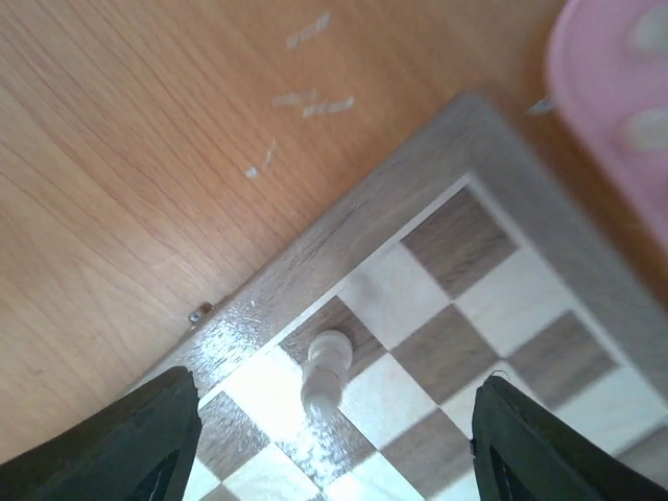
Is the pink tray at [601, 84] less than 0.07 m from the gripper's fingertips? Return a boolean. false
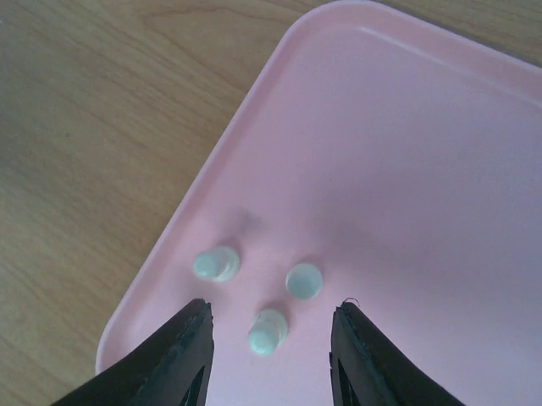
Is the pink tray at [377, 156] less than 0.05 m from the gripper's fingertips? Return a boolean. false
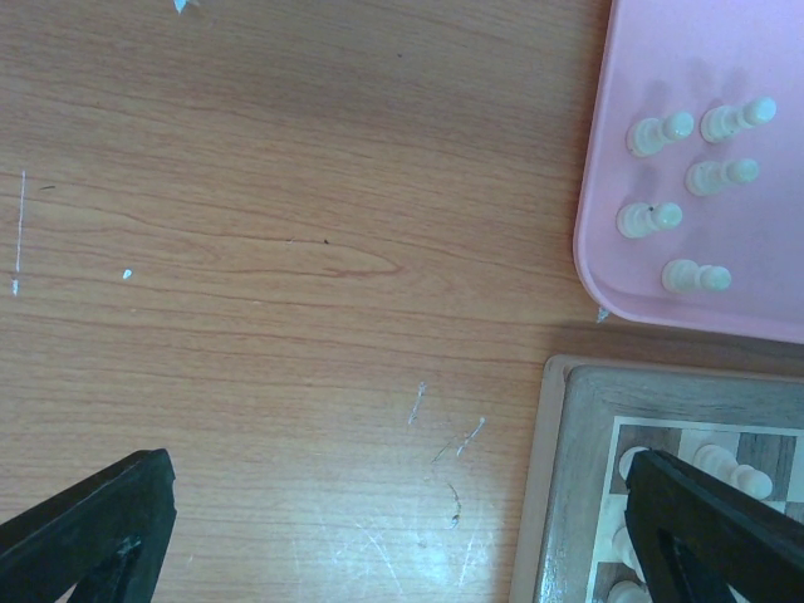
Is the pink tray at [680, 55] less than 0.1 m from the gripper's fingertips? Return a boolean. false
